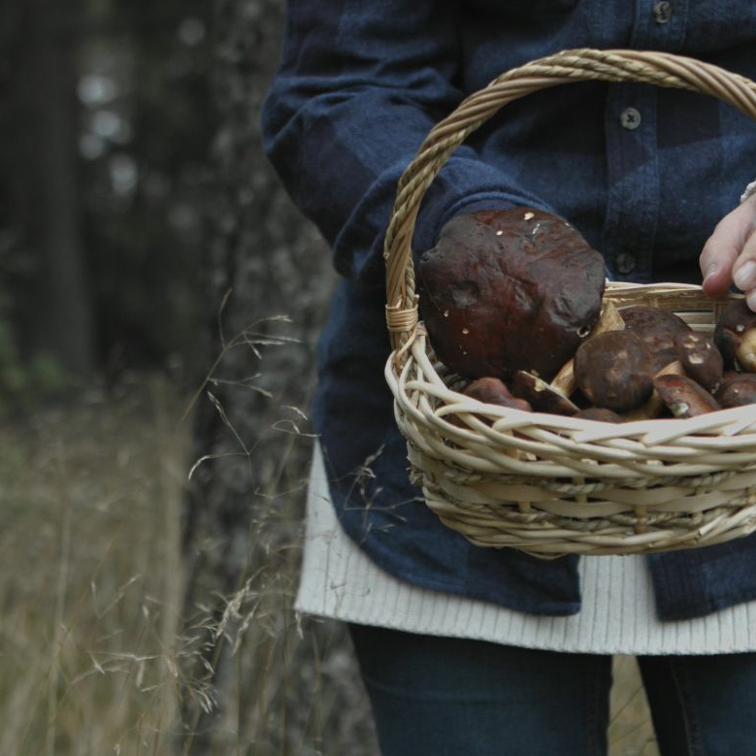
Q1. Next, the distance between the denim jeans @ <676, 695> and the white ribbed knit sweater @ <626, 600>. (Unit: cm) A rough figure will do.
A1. 8 cm

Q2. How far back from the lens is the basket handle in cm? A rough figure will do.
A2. 109 cm

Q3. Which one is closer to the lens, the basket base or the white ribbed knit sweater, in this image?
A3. the basket base

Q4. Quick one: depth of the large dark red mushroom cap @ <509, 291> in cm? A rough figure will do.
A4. 115 cm

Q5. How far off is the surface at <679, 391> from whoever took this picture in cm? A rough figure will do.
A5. 110 cm

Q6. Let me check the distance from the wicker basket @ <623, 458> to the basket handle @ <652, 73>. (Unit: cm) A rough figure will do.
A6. 24 cm

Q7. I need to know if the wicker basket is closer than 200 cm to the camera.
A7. yes

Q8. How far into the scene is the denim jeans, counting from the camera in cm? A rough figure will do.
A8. 128 cm

